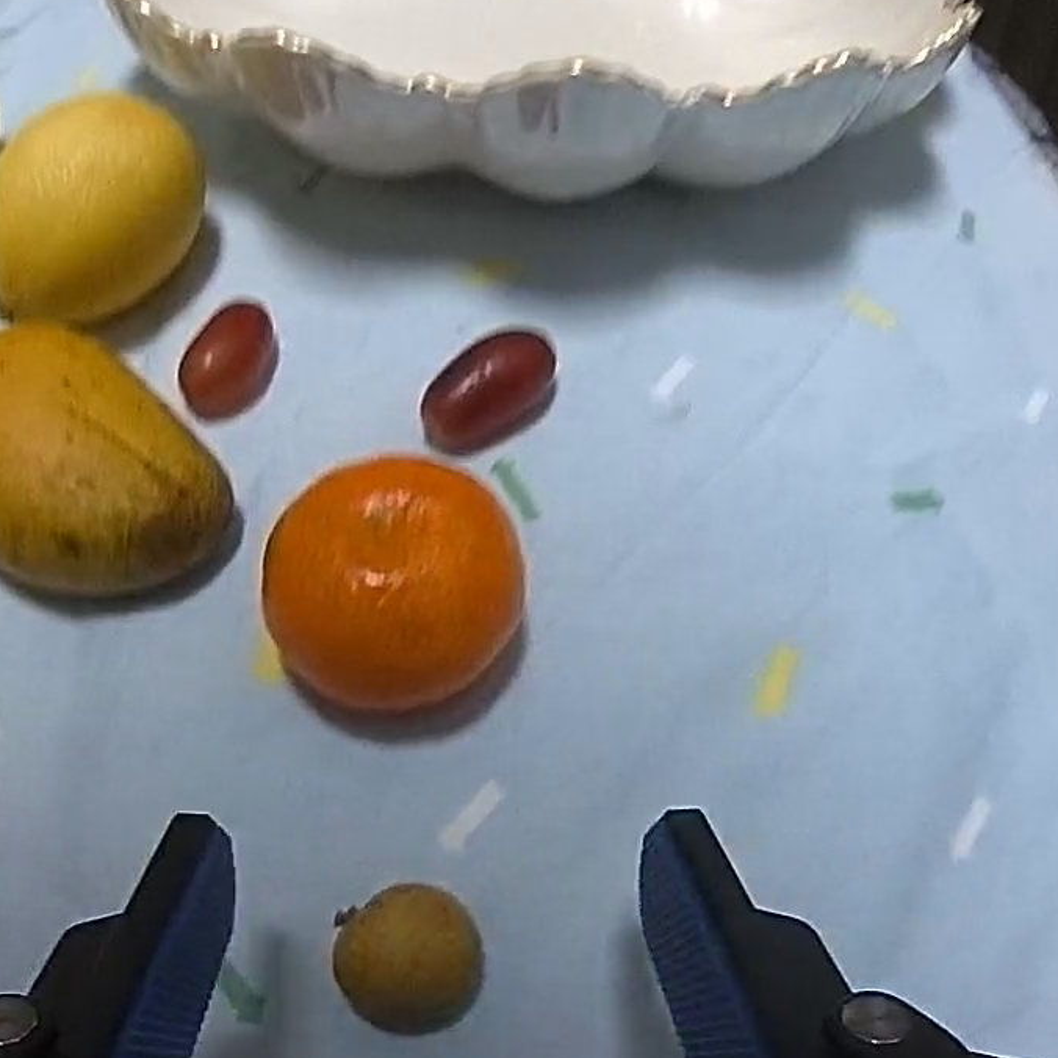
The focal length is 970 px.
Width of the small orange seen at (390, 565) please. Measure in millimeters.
44 mm
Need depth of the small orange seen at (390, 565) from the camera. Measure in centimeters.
15.5 cm
